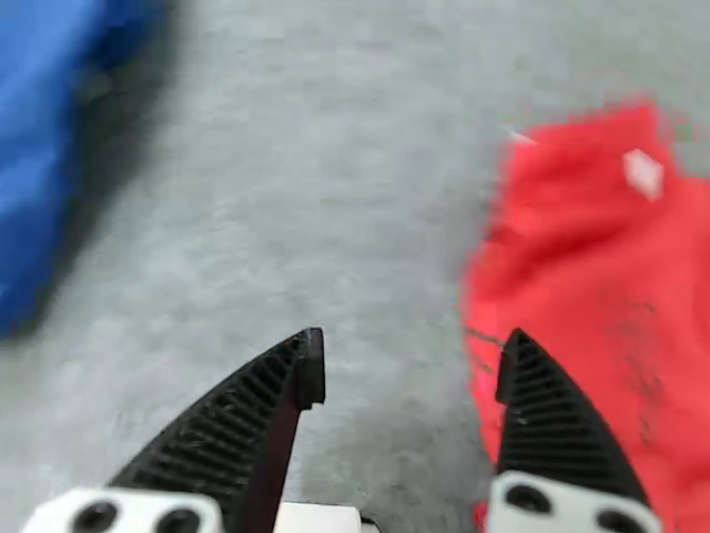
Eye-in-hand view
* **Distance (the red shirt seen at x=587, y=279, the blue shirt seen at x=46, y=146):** 25.1 cm
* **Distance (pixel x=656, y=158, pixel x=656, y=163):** 0.3 cm
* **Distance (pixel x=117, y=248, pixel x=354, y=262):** 11.8 cm
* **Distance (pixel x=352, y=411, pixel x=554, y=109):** 17.8 cm
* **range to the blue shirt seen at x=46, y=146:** 21.6 cm
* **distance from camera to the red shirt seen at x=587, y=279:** 24.1 cm
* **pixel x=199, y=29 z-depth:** 25.2 cm
